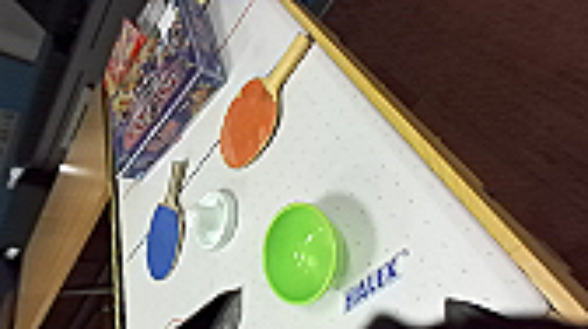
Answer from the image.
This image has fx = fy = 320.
Would a 2.5 inches slot accommodate the green bowl at column 302, row 253 widthwise?

No

What's the range from the camera to the green bowl at column 302, row 253? Round it.

16 inches

